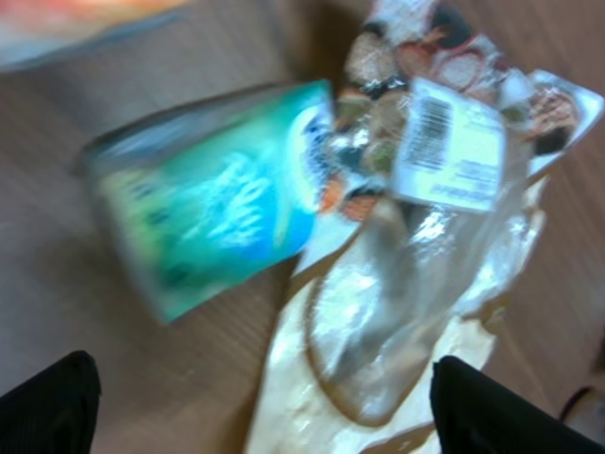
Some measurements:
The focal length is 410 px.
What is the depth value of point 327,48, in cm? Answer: ~15.5 cm
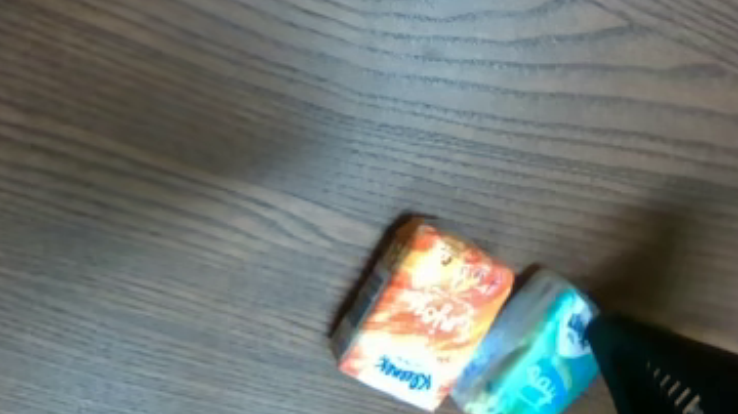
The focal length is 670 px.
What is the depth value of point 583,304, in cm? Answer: ~30.1 cm
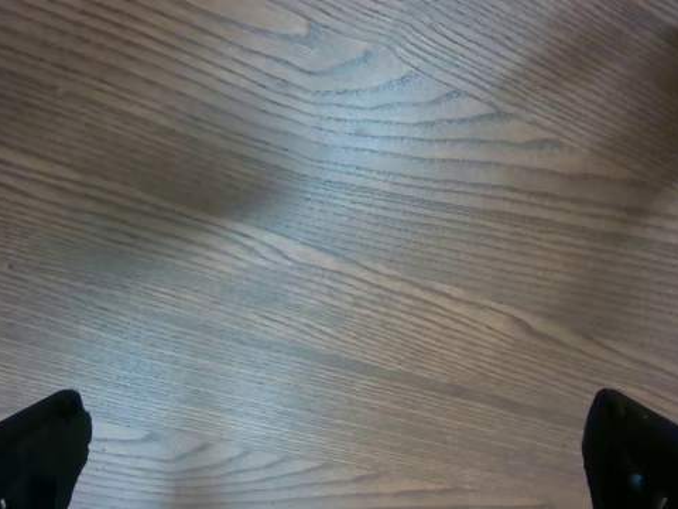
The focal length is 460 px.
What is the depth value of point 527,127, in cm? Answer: ~30.5 cm
